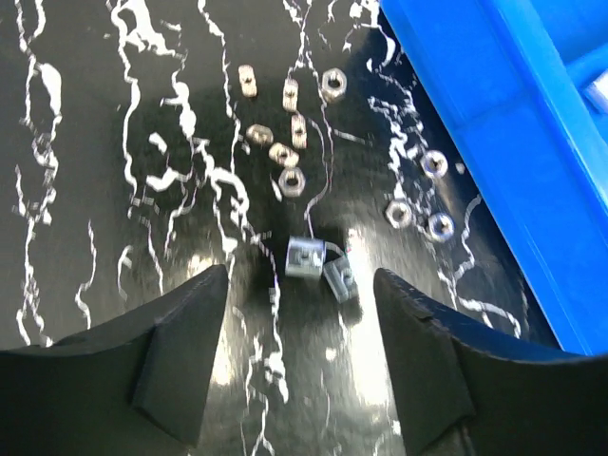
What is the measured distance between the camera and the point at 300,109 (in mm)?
201

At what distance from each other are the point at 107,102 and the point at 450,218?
0.642 ft

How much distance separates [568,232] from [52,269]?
0.254 meters

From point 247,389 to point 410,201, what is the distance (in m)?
0.138

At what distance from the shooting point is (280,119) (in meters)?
0.201

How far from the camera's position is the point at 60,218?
0.651 feet

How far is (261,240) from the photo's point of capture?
202 mm

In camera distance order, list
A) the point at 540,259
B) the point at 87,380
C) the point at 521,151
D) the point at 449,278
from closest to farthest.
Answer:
the point at 87,380 → the point at 521,151 → the point at 540,259 → the point at 449,278

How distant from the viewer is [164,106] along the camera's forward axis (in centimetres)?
19.9

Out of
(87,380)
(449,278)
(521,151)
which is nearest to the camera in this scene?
(87,380)

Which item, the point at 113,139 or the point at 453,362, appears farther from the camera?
the point at 113,139

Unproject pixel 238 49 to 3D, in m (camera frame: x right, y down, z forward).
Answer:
(-0.036, -0.098, 0.199)

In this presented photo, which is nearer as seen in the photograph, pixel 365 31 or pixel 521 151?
pixel 521 151

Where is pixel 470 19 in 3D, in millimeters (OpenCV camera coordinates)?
(65, -84, 145)

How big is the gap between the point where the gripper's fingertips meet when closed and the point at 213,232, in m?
0.073

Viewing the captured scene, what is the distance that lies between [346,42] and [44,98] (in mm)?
166

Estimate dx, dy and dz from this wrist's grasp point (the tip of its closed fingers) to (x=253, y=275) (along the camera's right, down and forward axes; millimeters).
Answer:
(-27, 5, 53)

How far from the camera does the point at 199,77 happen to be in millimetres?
199

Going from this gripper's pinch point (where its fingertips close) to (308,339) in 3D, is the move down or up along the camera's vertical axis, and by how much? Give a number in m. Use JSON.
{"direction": "down", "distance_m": 0.040}

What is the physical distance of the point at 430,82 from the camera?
19.1cm

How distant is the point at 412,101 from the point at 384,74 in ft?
0.070

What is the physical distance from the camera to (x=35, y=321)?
0.655 ft

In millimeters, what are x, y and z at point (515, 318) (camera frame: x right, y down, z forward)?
(119, 49, 207)

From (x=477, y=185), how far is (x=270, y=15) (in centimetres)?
14.7

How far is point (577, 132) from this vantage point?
0.120m

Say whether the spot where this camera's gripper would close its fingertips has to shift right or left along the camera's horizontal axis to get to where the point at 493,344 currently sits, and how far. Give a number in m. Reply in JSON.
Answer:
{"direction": "right", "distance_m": 0.040}

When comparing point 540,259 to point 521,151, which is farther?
point 540,259
